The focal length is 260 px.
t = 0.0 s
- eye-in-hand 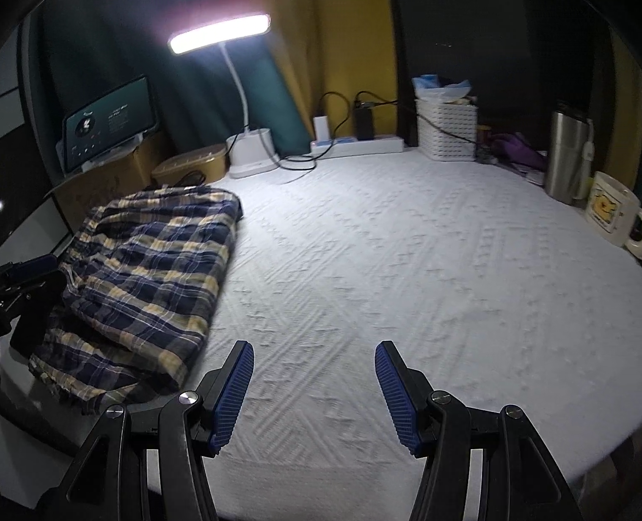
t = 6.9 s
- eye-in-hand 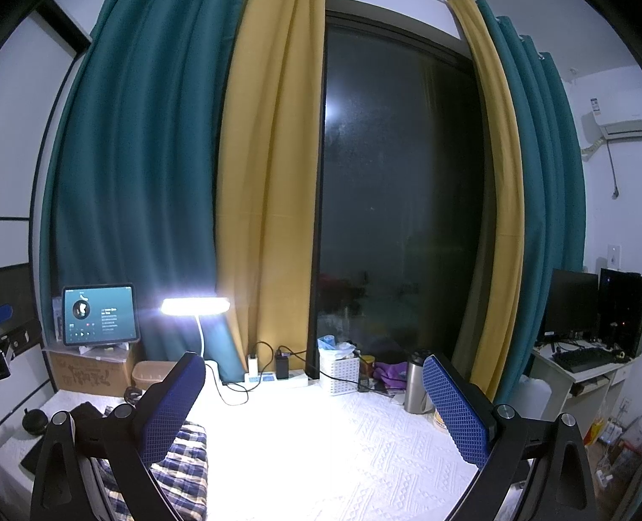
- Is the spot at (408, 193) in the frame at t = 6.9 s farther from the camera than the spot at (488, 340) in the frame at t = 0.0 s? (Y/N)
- Y
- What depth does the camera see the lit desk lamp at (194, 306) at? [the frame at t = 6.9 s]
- around 20 inches
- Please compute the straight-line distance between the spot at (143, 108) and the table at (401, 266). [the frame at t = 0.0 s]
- around 23 inches
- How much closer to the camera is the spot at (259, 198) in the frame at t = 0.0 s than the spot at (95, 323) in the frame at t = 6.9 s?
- 4 inches
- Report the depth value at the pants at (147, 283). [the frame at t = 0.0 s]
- around 8 inches
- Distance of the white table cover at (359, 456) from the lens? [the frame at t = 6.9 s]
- around 16 inches
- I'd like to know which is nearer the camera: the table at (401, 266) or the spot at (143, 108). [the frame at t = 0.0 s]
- the table at (401, 266)
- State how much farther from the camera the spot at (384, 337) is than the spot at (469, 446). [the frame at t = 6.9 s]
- around 31 inches
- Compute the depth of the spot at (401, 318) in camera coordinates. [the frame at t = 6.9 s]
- around 34 inches
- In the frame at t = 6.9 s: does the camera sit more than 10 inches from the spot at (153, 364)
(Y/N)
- Y
